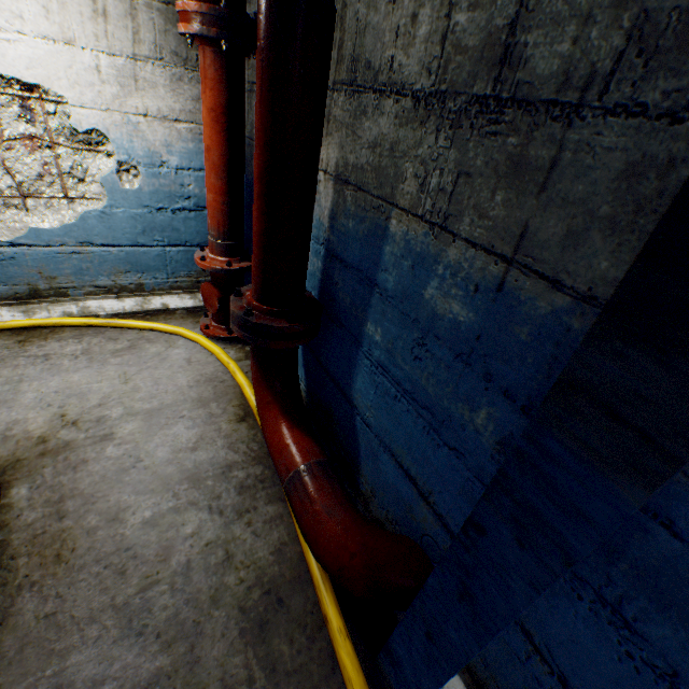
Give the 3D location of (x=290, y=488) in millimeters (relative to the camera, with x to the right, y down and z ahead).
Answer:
(-263, 696, 1669)

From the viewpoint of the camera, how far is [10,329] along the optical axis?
275 cm

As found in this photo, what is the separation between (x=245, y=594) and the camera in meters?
1.55

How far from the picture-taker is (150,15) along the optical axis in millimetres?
2291

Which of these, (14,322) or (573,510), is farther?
(14,322)

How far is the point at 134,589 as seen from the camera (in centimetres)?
150

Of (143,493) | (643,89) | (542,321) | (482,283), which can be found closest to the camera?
(643,89)

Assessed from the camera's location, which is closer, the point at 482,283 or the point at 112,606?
the point at 482,283

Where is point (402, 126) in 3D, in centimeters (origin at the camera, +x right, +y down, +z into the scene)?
(20, -75, 119)

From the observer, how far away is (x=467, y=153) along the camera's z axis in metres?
0.98

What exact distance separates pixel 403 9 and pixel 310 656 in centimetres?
239

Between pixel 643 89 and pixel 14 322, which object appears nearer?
pixel 643 89

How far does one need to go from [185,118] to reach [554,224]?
2.95m

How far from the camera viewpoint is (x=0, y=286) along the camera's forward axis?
106 inches

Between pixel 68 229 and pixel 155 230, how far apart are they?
609 millimetres

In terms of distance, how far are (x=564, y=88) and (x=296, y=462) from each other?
1664mm

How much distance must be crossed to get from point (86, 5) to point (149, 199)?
115 centimetres

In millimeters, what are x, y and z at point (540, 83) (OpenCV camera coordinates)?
(451, -599, 791)

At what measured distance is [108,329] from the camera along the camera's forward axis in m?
2.96

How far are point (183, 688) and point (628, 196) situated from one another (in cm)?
204

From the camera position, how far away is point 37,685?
1223 mm

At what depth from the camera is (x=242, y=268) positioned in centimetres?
274

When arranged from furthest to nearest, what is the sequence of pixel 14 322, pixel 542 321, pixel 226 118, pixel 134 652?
pixel 14 322
pixel 226 118
pixel 134 652
pixel 542 321
